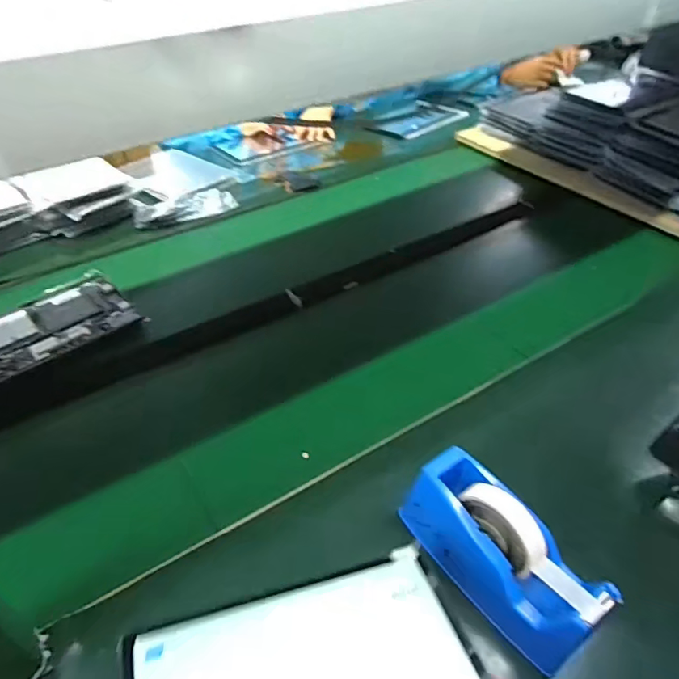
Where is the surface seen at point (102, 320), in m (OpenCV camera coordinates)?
(-0.376, -0.028, 0.803)

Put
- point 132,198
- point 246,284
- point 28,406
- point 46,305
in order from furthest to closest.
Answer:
point 132,198 > point 246,284 > point 46,305 > point 28,406

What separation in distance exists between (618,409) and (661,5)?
1.499 feet

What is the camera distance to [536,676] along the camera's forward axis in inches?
17.98

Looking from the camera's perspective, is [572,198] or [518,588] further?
[572,198]

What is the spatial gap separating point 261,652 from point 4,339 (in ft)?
2.073

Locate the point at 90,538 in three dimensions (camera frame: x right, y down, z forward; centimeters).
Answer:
(-29.1, 23.4, 57.2)

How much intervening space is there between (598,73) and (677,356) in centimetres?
152.3

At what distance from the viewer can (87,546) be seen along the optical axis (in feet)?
1.862

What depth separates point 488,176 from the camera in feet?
4.205

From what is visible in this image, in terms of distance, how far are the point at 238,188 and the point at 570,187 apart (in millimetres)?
747

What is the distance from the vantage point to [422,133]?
1471mm

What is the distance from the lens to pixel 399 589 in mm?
422

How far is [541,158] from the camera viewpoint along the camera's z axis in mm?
1280

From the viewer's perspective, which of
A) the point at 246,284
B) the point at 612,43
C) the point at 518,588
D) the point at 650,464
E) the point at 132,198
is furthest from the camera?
the point at 612,43

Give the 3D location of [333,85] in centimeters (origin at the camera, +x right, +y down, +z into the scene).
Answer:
(-0.5, -15.3, 32.7)

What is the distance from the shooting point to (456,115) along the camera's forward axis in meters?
1.572

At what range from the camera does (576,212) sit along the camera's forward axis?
1.166 meters

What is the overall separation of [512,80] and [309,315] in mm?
1259

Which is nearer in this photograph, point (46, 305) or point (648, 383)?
point (648, 383)

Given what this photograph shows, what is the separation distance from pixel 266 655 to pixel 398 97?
1658mm

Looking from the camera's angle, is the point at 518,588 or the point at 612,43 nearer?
the point at 518,588

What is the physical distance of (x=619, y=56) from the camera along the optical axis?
1877 mm
